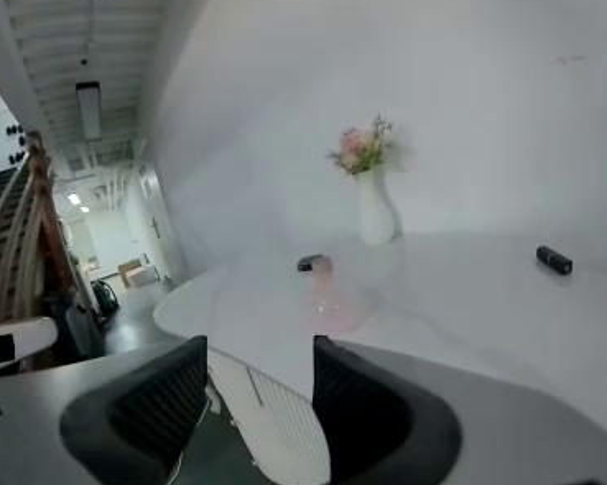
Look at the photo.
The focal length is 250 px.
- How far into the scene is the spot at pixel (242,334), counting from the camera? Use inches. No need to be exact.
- I'd say 16 in.
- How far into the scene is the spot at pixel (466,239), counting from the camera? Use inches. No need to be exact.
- I'd say 21 in.
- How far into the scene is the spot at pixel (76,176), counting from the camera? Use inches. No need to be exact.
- I'd say 115 in.
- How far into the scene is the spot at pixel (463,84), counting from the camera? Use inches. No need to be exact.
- I'd say 18 in.
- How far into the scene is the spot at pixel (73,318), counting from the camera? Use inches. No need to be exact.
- I'd say 56 in.
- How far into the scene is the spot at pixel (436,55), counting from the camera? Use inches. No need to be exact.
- I'd say 18 in.
